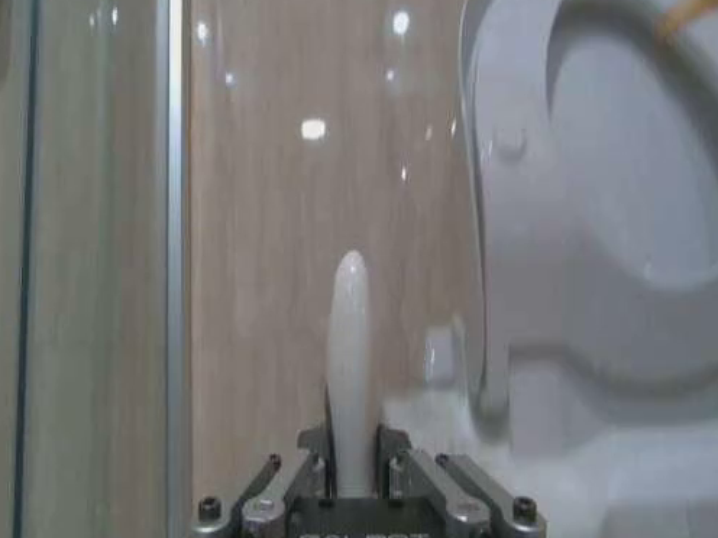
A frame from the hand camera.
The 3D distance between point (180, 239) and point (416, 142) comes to 41.3 centimetres.
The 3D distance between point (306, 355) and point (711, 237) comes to 53.3 centimetres.
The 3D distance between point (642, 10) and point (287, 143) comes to 51.7 centimetres.
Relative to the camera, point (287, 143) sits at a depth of 80.3 centimetres.
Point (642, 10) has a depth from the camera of 60.4 centimetres.
